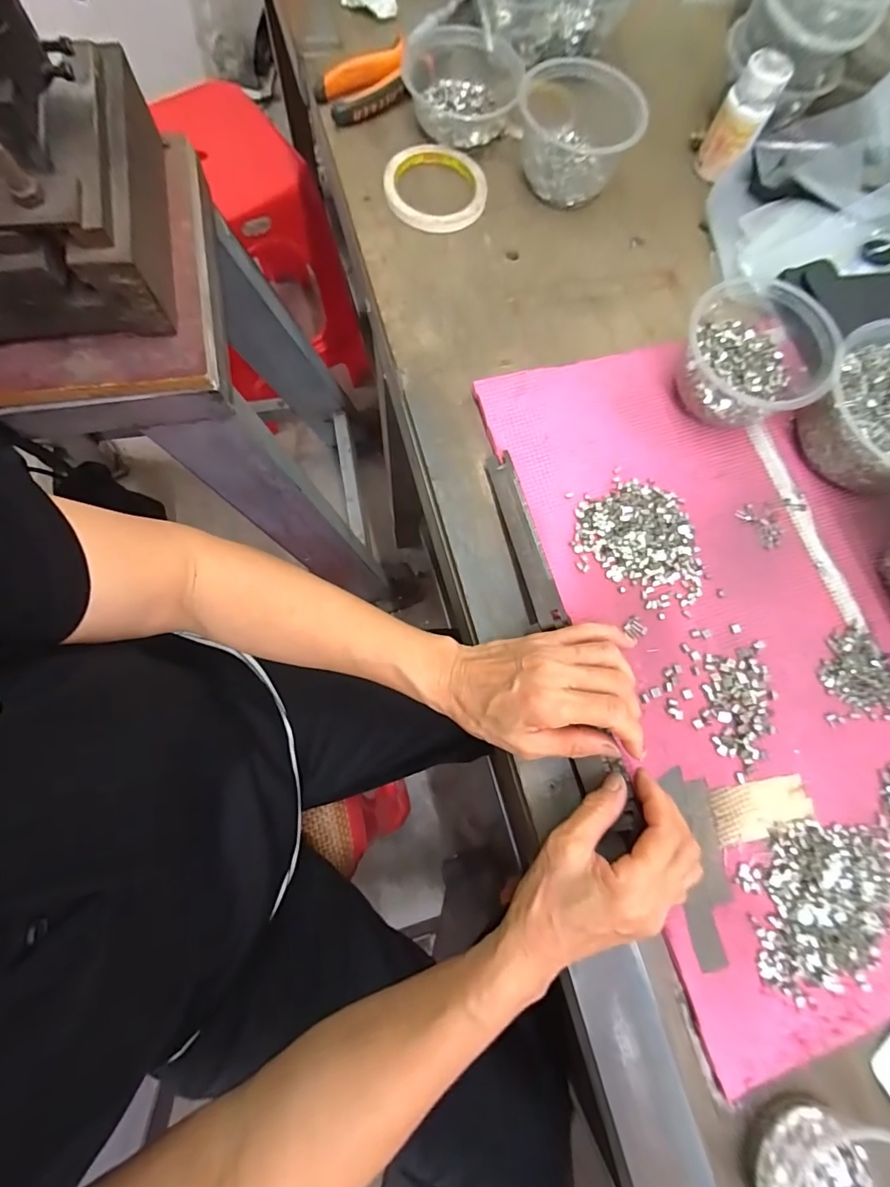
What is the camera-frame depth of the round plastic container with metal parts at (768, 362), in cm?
38.8
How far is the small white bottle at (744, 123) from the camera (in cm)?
45.2
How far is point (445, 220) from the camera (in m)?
0.447
